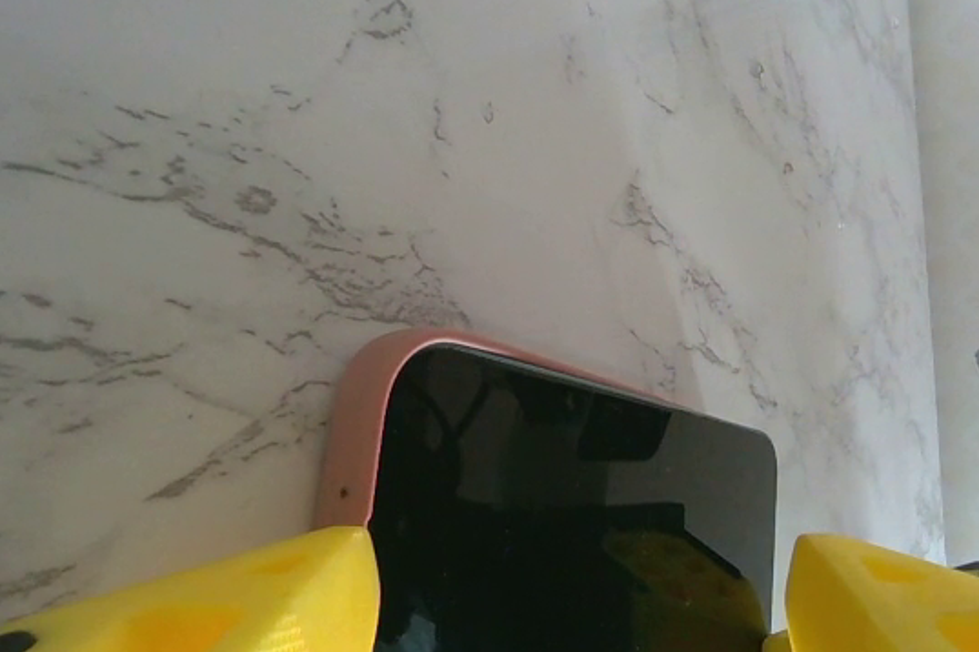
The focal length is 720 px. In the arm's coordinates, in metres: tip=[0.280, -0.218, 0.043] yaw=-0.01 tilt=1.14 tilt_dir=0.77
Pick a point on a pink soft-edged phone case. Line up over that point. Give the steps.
Pink soft-edged phone case: pixel (366, 385)
Spot straight below the gripper: (447, 555)
Gap right in the image: about -0.013 m
Gap up in the image: about 0.025 m
Image right, in the arm's axes = (cos(yaw), sin(yaw)) = (cos(-0.01), sin(-0.01)) = (1.000, -0.010)
Image up, in the arm's axes = (-sin(yaw), cos(yaw)) = (0.010, 1.000)
Move = gap right * image right + gap up * image up = -0.013 * (1.000, -0.010) + 0.025 * (0.010, 1.000) = (-0.013, 0.025) m
Goal = tip + move = (0.280, -0.218) + (-0.013, 0.025) = (0.267, -0.193) m
Length of the move = sqrt((-0.013)^2 + 0.025^2) = 0.028 m
Lined up already (within 0.02 m)? 0.028 >= 0.02, so no
